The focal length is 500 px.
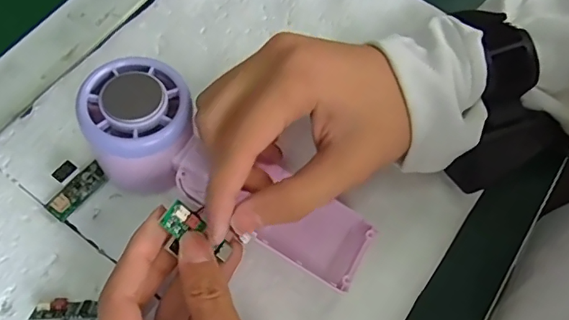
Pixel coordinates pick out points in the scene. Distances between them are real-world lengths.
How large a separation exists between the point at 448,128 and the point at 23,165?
9.26 inches

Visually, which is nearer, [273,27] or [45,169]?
[45,169]

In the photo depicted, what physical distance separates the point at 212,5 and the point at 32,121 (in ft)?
0.46

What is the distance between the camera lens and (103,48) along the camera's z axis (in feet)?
1.05

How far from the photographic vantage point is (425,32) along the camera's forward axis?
0.874 ft

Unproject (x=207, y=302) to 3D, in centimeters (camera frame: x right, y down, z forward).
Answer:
(-3.3, 6.2, 21.3)

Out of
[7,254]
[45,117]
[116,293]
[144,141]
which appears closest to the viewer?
[116,293]

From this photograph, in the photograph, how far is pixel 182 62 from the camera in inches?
12.64

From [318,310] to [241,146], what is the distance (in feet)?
0.35

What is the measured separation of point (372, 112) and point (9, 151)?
0.685 ft

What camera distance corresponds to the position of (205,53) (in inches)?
12.81

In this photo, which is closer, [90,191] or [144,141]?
[144,141]

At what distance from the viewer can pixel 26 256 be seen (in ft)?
0.87

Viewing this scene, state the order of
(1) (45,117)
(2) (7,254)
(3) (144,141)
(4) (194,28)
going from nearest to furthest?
(3) (144,141) < (2) (7,254) < (1) (45,117) < (4) (194,28)

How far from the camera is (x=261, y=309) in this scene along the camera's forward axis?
264 mm

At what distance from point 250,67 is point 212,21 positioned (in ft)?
0.42

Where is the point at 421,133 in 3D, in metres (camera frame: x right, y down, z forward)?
(0.069, -0.014, 0.250)

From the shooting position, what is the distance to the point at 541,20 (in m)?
0.27

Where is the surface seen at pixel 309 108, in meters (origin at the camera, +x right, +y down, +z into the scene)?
(0.011, -0.023, 0.221)

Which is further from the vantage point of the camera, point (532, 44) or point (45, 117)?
point (45, 117)

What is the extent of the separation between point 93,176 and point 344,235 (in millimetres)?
145

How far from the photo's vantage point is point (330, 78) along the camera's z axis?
0.726 ft

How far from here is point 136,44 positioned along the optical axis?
12.73 inches
